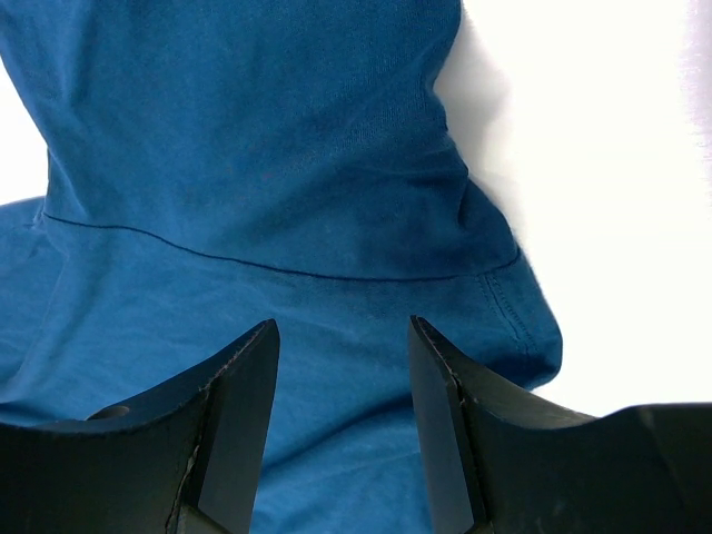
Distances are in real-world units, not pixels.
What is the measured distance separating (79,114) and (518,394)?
0.199 meters

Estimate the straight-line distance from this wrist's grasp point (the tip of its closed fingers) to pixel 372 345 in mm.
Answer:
64

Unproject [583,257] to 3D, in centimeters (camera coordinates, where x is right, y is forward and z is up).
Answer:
(8.0, 15.6, 0.5)

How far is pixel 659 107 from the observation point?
123 mm

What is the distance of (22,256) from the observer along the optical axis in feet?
0.851

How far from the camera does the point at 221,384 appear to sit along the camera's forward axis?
9.0 centimetres

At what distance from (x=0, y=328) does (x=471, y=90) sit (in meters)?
0.371

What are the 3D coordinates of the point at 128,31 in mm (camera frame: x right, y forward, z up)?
(-83, 157, 86)

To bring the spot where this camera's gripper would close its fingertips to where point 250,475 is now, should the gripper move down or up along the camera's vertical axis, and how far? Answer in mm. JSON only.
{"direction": "down", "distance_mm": 32}

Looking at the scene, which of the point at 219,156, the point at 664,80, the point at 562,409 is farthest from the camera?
the point at 219,156

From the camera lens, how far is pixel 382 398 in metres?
0.226

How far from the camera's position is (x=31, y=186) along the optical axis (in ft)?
0.733

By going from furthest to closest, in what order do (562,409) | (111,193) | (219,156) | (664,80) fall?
1. (111,193)
2. (219,156)
3. (664,80)
4. (562,409)

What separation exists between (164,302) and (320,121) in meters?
0.144

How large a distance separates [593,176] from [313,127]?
0.312 feet

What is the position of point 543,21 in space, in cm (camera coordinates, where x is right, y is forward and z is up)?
(5.1, 12.0, 6.9)

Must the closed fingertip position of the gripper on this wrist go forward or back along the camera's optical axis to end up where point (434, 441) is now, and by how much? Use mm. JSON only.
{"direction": "back", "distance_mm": 51}

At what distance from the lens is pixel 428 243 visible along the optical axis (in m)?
0.170

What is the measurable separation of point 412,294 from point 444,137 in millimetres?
68

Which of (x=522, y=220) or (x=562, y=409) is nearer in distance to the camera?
(x=562, y=409)

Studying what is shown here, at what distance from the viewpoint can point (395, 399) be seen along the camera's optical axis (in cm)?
22.3

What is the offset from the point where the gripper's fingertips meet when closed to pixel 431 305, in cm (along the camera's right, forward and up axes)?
(3.6, 3.7, 0.4)

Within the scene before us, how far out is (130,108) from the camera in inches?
6.92

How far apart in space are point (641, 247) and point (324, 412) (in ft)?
0.572

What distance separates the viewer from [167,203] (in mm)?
198

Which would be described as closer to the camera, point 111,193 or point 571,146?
point 571,146

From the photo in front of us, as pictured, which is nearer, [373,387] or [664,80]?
[664,80]
